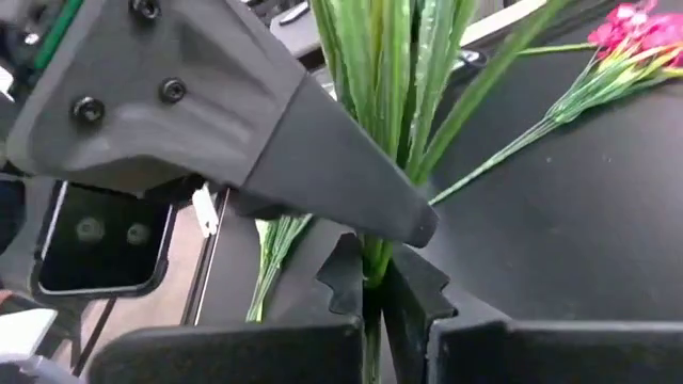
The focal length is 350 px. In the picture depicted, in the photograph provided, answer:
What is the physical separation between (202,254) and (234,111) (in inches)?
17.41

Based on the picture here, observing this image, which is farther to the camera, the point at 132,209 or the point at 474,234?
the point at 474,234

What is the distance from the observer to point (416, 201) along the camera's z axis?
0.264ft

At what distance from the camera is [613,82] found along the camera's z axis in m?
0.354

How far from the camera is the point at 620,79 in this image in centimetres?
35.0

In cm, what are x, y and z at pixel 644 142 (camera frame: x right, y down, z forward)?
(26.3, -4.4, 30.6)

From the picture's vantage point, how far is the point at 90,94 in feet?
0.218

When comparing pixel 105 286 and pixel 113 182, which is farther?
pixel 105 286

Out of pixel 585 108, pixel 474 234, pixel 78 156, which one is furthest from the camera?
pixel 585 108

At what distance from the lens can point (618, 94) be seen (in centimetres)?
35.1

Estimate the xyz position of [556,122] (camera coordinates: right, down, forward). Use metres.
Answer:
(0.216, -0.072, 0.357)

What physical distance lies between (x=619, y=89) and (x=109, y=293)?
0.447 metres

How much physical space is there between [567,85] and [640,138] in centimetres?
12.4

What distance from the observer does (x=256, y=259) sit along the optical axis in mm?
407

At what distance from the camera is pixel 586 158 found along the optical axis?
12.57 inches

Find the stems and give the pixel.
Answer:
(391, 107)

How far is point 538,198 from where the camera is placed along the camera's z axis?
30.9cm

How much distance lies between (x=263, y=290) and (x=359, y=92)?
0.986 feet
